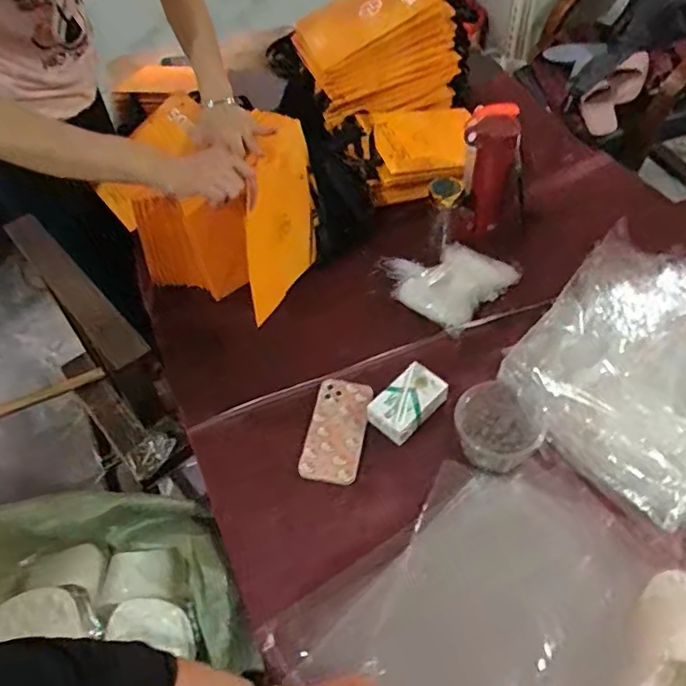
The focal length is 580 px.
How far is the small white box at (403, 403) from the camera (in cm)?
84.7
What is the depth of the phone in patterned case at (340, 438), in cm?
85.3
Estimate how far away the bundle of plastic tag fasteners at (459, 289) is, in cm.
99.5
